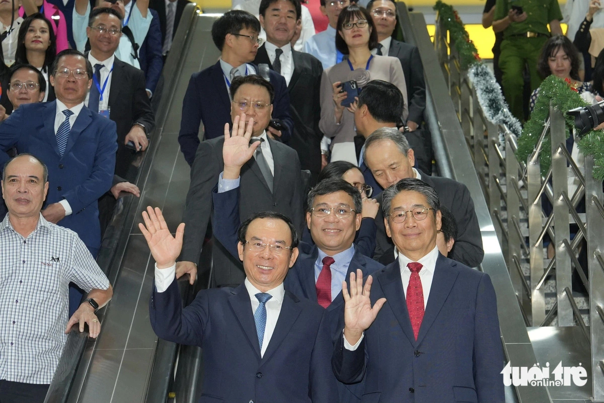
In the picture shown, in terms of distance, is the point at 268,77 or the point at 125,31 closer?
the point at 268,77

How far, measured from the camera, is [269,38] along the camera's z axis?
6.68 metres

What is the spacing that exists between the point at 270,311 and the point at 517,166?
133 inches

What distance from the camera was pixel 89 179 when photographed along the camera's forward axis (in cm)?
521

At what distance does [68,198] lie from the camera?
5043mm

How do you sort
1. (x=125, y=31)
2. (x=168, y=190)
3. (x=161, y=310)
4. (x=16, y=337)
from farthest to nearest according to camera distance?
(x=125, y=31), (x=168, y=190), (x=16, y=337), (x=161, y=310)

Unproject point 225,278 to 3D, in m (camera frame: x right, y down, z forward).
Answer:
(-0.44, 0.44, 4.56)

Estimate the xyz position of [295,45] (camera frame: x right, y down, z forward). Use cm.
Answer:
(-6, -156, 790)

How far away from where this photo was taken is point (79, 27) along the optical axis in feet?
25.4

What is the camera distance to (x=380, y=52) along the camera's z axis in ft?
22.7

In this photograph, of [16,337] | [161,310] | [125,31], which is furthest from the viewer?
[125,31]

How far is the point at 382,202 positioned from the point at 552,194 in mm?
1978

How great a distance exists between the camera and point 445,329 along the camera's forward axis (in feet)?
11.1

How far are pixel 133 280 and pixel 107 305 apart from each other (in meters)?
0.31

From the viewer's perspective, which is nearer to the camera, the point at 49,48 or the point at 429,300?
the point at 429,300

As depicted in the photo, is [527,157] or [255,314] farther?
[527,157]

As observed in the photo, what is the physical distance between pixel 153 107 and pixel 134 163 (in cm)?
103

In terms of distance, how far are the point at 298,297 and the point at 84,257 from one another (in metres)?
1.43

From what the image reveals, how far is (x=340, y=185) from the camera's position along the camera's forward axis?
4.20 metres

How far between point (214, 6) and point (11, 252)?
9430 millimetres

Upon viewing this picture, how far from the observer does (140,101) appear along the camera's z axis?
6.43 meters

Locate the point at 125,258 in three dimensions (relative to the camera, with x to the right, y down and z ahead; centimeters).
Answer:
(-110, 35, 496)

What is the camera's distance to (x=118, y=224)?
522 cm
